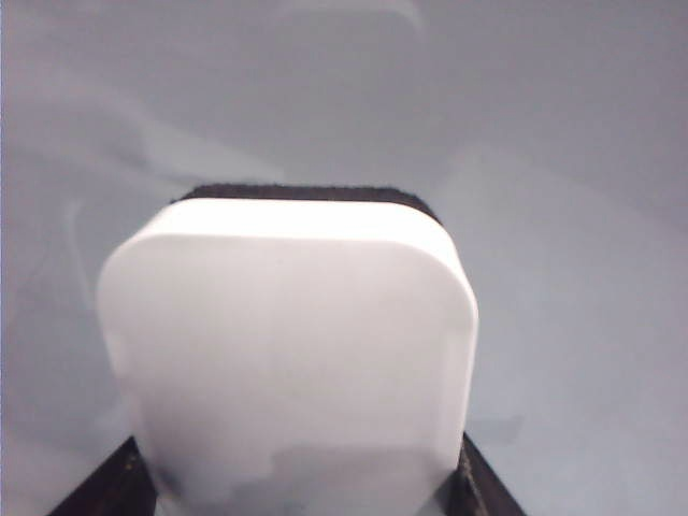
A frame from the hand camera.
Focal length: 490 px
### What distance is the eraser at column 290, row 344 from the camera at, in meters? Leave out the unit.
0.079

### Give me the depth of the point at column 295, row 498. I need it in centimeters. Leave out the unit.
9.1

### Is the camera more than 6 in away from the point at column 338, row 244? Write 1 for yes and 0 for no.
0

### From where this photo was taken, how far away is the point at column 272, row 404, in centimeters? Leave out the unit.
8.4

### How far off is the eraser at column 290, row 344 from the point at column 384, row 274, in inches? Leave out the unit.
0.8

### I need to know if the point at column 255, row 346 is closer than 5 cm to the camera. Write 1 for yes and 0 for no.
0

